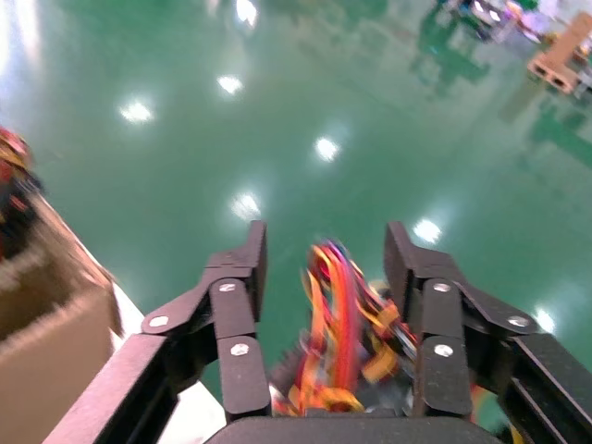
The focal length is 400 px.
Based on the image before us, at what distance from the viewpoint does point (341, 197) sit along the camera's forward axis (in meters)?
1.876

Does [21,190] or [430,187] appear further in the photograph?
[430,187]

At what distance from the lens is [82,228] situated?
1416mm

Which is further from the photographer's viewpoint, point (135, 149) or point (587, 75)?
point (587, 75)

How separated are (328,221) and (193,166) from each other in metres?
0.632

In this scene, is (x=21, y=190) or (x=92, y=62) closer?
(x=21, y=190)

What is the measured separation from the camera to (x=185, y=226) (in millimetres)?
1535

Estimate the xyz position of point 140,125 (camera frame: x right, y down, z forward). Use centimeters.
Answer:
(-71.3, -44.2, 185.5)

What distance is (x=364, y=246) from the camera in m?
1.711

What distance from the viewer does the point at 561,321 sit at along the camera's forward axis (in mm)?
1701

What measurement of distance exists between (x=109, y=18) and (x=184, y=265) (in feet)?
6.014

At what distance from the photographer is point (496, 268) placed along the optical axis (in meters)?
1.814

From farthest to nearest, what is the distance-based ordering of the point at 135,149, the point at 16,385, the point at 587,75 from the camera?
the point at 587,75, the point at 135,149, the point at 16,385

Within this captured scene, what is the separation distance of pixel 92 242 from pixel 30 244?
1079 millimetres

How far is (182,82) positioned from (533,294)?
2008 millimetres

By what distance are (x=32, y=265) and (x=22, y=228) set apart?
0.042 metres

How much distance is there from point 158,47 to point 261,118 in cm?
79.4

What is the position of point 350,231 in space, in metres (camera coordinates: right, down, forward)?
(0.234, 0.042, 1.742)

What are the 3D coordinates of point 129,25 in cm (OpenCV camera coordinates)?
(-98.7, -117.0, 240.8)

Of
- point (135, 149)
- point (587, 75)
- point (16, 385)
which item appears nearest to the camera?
point (16, 385)

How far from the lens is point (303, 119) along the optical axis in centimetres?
223.0

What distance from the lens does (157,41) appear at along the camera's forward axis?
7.799ft

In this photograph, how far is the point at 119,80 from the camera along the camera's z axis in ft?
6.696
